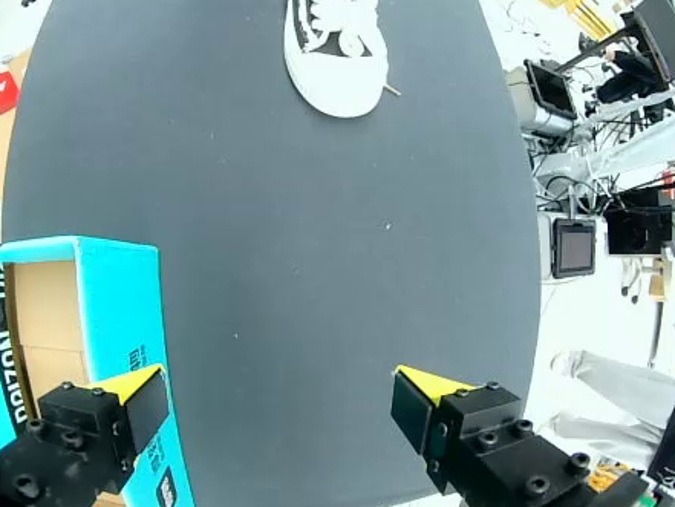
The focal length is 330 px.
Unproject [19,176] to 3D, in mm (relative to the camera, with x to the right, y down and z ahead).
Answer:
(-385, -100, 245)

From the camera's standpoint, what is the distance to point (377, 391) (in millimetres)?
329

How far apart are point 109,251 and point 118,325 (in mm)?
53

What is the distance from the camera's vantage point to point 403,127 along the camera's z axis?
13.25 inches

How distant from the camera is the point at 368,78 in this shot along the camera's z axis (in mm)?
282

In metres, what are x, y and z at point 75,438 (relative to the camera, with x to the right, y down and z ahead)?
(-0.059, 0.045, 0.048)

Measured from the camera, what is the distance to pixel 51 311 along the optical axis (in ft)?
0.83

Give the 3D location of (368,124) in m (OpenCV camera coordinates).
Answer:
(0.036, -0.137, 0.328)

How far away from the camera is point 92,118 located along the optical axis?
0.876 feet

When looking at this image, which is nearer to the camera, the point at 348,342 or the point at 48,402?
the point at 48,402

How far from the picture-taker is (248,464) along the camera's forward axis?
0.30 m

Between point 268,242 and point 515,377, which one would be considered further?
point 515,377

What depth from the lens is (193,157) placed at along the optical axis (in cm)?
29.2

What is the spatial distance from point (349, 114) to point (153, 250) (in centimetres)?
23.8

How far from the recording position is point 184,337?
289 millimetres

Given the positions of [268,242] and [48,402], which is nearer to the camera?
[48,402]

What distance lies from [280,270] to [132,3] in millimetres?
415

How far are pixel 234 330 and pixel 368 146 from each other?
0.23 metres

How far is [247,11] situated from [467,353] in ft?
1.59

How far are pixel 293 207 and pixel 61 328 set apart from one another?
29.5cm

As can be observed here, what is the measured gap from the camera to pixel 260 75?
1.002ft
